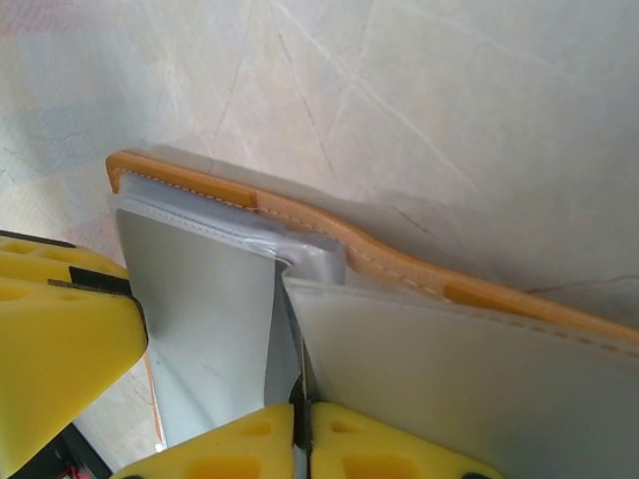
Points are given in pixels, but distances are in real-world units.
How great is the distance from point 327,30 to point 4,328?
78 millimetres

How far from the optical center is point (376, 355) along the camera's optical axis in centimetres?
7.2

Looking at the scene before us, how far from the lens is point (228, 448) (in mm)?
69

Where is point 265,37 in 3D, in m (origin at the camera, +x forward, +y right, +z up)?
(0.072, -0.009, 0.032)

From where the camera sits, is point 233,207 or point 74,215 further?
point 74,215

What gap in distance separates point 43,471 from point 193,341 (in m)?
0.364

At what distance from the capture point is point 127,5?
0.093 meters

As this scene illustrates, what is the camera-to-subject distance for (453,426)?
0.067m

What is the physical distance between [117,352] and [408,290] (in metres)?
0.073

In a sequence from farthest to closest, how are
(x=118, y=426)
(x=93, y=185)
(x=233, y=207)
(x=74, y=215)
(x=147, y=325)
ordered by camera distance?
(x=118, y=426)
(x=74, y=215)
(x=93, y=185)
(x=147, y=325)
(x=233, y=207)

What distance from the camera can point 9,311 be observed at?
0.274ft

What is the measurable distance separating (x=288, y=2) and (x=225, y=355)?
0.235 ft

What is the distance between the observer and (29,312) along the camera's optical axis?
8.6 cm

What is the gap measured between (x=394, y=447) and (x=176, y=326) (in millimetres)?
62

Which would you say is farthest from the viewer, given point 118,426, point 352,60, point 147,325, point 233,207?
point 118,426

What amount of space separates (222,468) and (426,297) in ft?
0.133

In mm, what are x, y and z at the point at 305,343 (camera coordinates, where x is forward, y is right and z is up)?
(81, -3, -19)

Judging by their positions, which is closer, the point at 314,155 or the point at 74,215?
the point at 314,155

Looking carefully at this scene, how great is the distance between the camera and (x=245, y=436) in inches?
2.88

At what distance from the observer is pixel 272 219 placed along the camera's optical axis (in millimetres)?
85

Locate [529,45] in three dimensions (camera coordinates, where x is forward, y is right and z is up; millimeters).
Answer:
(49, 22, 20)

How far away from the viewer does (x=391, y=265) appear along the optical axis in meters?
0.069

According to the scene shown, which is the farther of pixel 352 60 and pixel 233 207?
pixel 233 207
